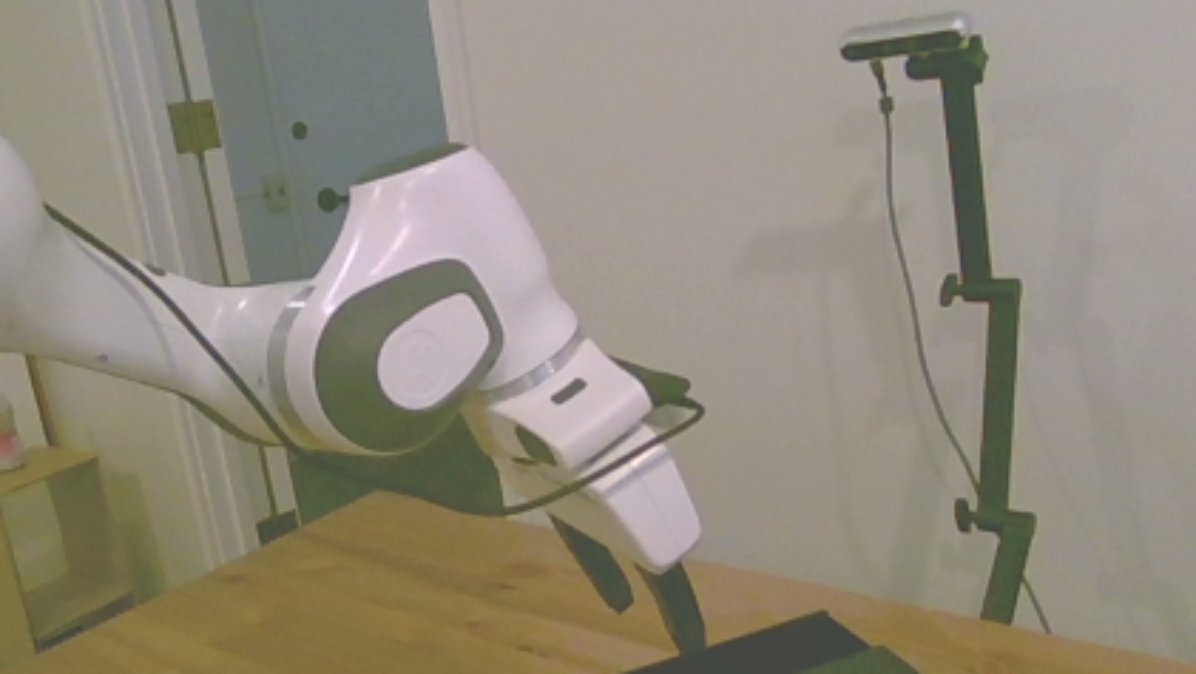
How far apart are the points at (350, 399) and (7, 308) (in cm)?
15.6
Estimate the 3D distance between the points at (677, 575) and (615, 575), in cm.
10.6
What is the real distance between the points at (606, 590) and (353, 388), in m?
0.300
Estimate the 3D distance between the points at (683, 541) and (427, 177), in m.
0.240
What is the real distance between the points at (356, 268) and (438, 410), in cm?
8.3
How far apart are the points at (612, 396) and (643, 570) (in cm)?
11.9
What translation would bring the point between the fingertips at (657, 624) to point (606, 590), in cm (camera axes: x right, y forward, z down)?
-3.3, 2.5, -1.8
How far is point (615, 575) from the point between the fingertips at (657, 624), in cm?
4.6
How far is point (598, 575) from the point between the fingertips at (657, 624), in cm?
5.2
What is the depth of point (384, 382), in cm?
54.2
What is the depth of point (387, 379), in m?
0.543
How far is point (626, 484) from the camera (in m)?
0.598
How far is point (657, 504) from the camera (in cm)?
60.4
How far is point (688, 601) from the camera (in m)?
0.681
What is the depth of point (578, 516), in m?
0.679
